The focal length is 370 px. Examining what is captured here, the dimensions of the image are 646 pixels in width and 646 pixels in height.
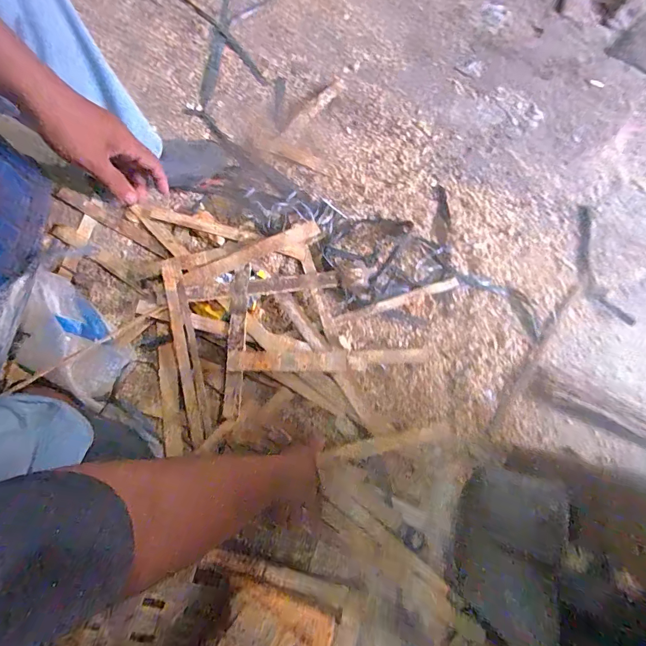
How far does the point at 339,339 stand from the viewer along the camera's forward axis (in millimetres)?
705

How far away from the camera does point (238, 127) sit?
33.44 inches

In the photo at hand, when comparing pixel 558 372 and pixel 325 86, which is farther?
pixel 325 86

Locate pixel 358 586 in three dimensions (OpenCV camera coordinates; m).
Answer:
(0.059, 0.436, 0.607)

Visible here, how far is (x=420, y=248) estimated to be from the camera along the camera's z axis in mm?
779

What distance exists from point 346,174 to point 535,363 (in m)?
0.57

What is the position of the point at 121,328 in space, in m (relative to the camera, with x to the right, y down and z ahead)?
(-0.392, 0.011, 0.714)

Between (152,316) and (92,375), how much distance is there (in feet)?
0.46

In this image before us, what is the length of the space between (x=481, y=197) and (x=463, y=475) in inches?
23.44

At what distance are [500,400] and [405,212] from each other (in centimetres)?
43.4

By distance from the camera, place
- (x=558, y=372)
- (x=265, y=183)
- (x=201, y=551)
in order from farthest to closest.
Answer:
(x=265, y=183) > (x=558, y=372) > (x=201, y=551)

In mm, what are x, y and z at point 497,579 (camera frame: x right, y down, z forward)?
(285, 419, 599)

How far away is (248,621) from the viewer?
556mm

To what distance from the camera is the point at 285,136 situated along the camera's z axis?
2.777 feet

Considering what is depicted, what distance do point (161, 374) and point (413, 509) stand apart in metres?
0.52

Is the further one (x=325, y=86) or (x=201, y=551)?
(x=325, y=86)

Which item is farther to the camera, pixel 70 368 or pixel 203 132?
pixel 203 132

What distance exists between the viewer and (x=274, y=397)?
0.69 m

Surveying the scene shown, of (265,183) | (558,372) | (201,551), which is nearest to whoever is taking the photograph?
(201,551)

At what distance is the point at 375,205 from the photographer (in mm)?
805

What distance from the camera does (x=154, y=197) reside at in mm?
779

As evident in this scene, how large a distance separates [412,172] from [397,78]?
255 mm

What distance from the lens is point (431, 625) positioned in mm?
596
